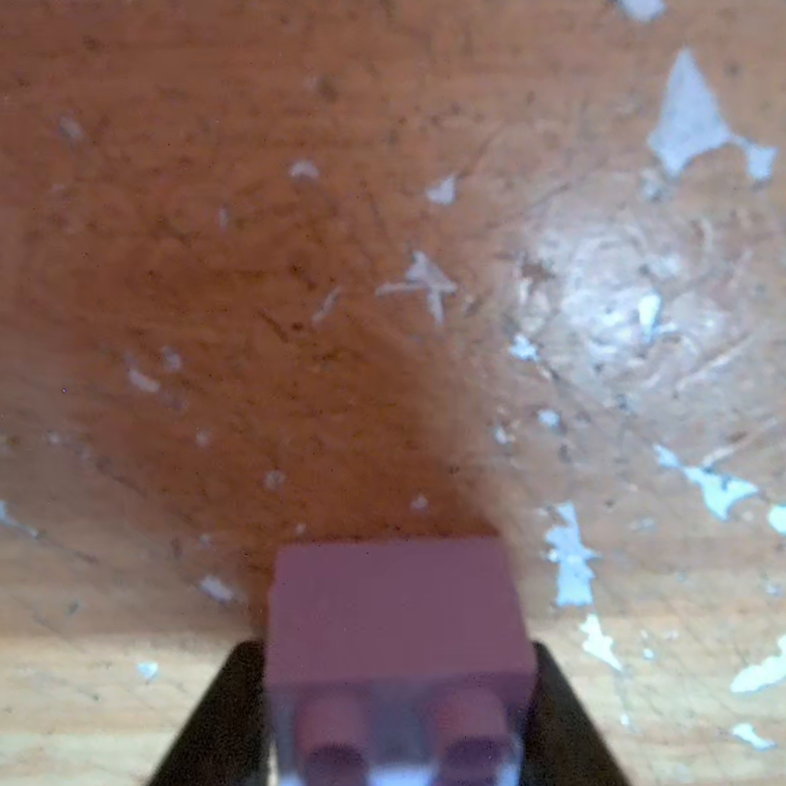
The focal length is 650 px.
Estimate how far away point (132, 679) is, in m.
0.10
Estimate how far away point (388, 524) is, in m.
0.09
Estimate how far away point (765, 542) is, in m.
0.10
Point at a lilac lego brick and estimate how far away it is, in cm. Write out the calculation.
Pixel: (400, 675)
Edges: (270, 705), (530, 692)
Size in the image = √((530 − 270)² + (705 − 692)²) = 260 px
Physical size ≈ 3.0 cm
Distance = focal length × physical size ÷ size in the image = 650 × 3.0 ÷ 260 = 7.5 cm
